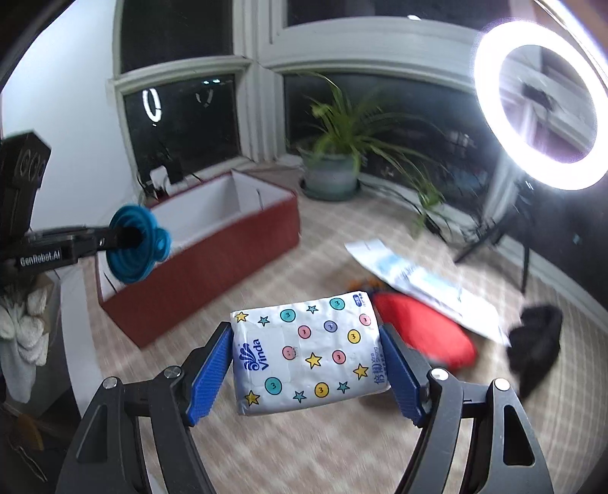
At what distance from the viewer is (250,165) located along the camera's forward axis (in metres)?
0.73

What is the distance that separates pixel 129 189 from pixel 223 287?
1.317ft

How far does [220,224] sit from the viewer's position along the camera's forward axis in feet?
1.52

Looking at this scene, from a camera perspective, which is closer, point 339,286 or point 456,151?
point 339,286

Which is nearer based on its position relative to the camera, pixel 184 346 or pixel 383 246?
pixel 184 346

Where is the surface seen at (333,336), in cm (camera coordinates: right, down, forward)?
(1.3, 3.3, 10.3)

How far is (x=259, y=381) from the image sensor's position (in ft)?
0.30

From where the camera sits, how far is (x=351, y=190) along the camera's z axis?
1.727 feet

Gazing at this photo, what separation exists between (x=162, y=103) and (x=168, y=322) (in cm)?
56.7

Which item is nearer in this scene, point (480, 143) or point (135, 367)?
point (135, 367)

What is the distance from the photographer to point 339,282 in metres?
0.34

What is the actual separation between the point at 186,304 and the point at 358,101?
58.7cm

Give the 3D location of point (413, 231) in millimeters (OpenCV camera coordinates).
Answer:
(224, -67, 445)

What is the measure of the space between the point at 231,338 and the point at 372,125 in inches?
20.89

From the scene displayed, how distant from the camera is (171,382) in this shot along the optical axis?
0.216 ft

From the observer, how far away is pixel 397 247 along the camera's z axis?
40.5 centimetres

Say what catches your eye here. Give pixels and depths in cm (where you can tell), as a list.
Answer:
- lit ring light (540, 106)
- red cushion (426, 338): 21.8 cm
- white tissue pack (308, 350): 9.9 cm
- checked floor mat (266, 448): 17.8 cm
- potted plant (334, 167): 46.2 cm

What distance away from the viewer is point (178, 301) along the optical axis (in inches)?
10.54
